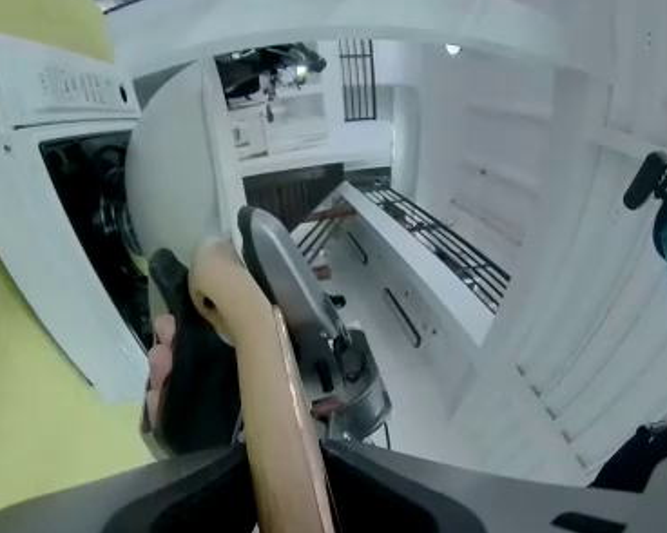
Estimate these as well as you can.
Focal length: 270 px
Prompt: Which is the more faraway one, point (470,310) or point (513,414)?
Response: point (470,310)

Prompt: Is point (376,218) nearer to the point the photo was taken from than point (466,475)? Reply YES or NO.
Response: NO

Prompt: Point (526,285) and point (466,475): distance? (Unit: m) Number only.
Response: 2.25

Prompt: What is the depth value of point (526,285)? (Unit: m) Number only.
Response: 1.85

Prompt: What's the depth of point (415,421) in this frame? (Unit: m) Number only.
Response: 2.96

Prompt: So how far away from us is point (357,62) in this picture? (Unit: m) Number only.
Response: 5.20

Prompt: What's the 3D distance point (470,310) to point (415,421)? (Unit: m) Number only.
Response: 1.44

